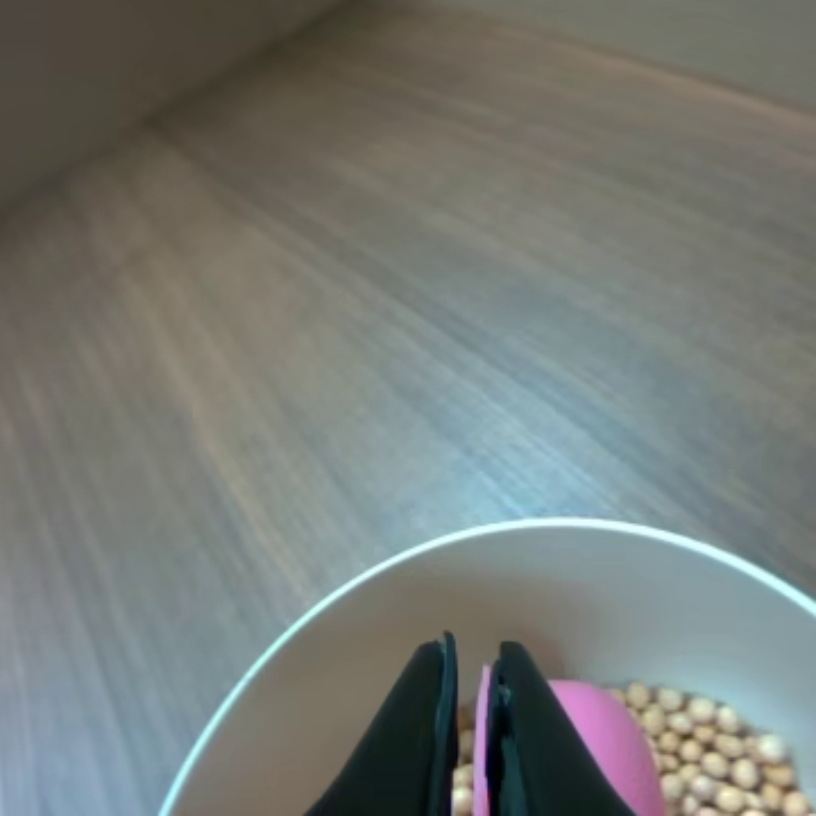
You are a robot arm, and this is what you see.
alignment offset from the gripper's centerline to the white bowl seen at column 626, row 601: right 3.7 cm, then down 4.9 cm
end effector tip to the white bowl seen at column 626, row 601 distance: 9.7 cm
